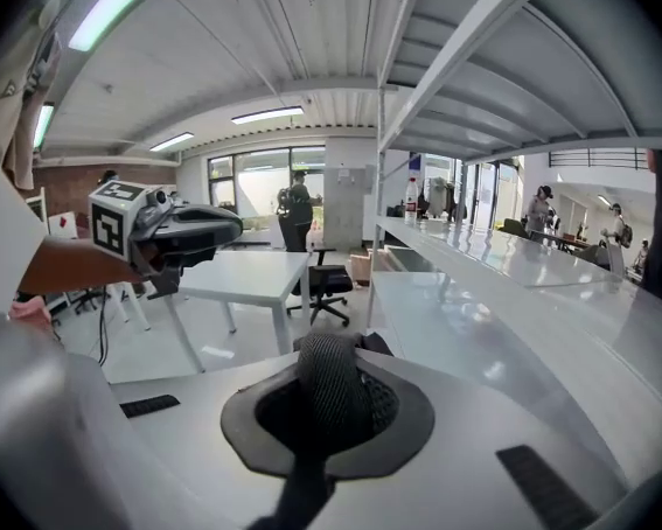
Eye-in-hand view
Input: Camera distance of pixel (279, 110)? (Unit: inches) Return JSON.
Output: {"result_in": 79.7}
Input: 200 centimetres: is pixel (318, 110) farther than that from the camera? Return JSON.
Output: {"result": true}
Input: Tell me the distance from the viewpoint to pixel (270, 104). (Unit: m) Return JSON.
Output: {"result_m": 2.351}
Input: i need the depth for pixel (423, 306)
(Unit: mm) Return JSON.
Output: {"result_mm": 755}
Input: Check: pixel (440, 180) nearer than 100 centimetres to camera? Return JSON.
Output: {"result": false}
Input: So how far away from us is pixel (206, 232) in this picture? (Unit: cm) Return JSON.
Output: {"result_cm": 18.2}
